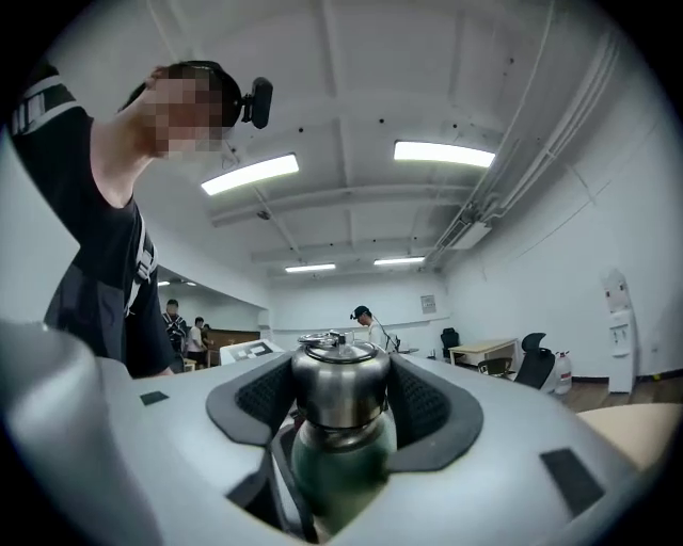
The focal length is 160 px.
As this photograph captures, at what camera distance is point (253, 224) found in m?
3.189

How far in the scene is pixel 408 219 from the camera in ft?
10.370

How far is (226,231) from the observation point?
3385 millimetres

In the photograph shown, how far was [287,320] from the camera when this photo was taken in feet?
15.714

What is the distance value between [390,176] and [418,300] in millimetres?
3490

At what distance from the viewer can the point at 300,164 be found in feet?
7.037

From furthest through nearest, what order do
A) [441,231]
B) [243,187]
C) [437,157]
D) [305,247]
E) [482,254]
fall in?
[305,247]
[441,231]
[482,254]
[243,187]
[437,157]

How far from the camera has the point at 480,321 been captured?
2.968 metres

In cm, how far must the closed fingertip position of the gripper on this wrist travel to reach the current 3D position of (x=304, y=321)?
494.3

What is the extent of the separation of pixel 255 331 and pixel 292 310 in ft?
4.683

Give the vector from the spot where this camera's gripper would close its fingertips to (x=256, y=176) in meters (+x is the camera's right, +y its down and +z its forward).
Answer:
(-0.907, -1.099, 1.330)

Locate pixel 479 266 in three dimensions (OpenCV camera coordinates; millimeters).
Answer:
(3065, -208, 3009)

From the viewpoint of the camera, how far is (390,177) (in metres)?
2.363

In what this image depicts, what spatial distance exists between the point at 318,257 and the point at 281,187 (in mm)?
1934

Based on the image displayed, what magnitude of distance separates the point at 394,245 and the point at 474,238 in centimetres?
179.4

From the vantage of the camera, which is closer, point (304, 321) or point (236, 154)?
point (236, 154)

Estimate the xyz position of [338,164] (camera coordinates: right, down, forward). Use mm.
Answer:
(-67, -1679, 2176)

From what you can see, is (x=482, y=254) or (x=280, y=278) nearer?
(x=482, y=254)

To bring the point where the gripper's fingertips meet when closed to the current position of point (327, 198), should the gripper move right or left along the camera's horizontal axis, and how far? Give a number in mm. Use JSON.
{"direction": "left", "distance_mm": 275}

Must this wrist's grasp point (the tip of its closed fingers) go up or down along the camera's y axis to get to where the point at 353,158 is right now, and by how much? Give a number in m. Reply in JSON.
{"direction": "up", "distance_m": 1.779}

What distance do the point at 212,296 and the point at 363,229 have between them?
5285 millimetres

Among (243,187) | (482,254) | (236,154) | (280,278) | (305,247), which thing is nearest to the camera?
(236,154)

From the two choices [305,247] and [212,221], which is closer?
[212,221]

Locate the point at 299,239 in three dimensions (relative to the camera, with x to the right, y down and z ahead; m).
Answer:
(-1.066, -0.873, 3.807)

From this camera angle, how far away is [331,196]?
2666mm

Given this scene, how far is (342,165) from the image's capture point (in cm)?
219.2

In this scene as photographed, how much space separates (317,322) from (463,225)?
14.229ft
